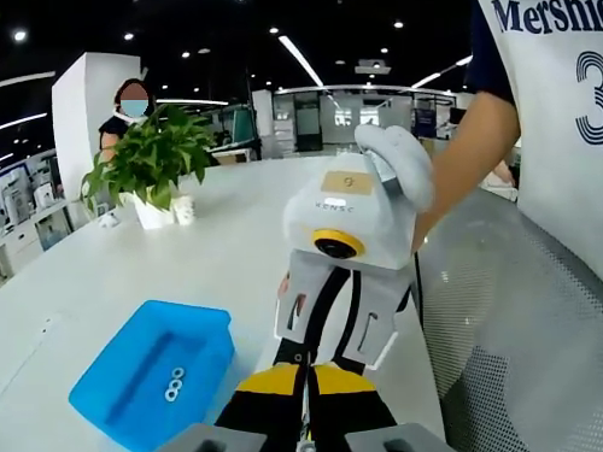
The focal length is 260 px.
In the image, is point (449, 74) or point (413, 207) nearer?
point (413, 207)

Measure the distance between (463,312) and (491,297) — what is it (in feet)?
0.132

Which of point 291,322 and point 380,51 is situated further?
point 380,51

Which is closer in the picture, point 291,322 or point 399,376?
point 291,322

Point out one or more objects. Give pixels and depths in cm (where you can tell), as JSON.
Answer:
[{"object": "tweezers", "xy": [306, 412]}, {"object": "container", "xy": [129, 370], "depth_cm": 19.7}, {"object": "potted plant", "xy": [150, 158], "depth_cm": 49.7}]

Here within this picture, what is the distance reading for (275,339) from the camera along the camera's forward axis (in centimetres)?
26.5

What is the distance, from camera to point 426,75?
4.330 meters

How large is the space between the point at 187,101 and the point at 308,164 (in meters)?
4.309

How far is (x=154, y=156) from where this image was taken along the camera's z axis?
49.1 cm

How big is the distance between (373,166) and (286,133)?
543.9cm

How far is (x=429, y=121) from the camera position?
481.5 centimetres

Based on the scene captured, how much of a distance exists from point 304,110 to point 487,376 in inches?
216.20

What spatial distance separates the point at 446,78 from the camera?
4.279 metres

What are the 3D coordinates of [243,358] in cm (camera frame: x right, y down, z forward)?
(-6.3, 14.0, 23.9)

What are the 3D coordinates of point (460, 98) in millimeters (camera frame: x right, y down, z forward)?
(3627, -3074, 4511)

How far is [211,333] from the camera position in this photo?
0.244 metres

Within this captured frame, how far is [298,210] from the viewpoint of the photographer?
0.125 meters

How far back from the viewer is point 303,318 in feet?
0.533
